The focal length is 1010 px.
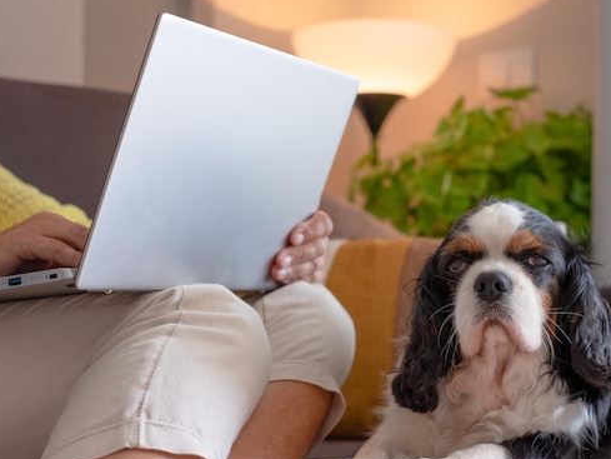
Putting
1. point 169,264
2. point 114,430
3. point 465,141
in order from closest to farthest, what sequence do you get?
1. point 114,430
2. point 169,264
3. point 465,141

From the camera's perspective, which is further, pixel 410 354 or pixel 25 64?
pixel 25 64

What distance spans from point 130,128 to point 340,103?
1.41 feet

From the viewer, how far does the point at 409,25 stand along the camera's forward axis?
2.83 m

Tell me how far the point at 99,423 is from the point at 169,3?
228 cm

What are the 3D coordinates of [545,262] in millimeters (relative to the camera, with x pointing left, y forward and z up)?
(-341, 1433, -46)

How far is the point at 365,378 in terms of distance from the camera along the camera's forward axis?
200cm

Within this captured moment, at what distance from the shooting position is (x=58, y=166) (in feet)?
7.14

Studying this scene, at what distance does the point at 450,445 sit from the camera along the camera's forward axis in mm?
1490

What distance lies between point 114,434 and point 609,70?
175 centimetres

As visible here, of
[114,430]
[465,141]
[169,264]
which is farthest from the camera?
[465,141]

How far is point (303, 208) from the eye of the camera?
153 cm

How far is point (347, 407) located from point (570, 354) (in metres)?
0.64

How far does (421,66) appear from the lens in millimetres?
2886

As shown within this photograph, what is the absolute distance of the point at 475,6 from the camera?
313 centimetres

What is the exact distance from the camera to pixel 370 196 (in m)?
2.94

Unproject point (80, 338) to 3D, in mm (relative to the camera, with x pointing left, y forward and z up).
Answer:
(291, 1303, -141)

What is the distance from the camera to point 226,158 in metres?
1.31

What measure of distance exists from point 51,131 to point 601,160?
1.29 m

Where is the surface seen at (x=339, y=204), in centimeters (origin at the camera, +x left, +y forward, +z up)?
(-8, 238, 6)

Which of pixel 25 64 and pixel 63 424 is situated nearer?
pixel 63 424

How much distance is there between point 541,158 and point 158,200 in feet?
5.12

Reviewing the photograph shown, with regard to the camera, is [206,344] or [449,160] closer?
[206,344]
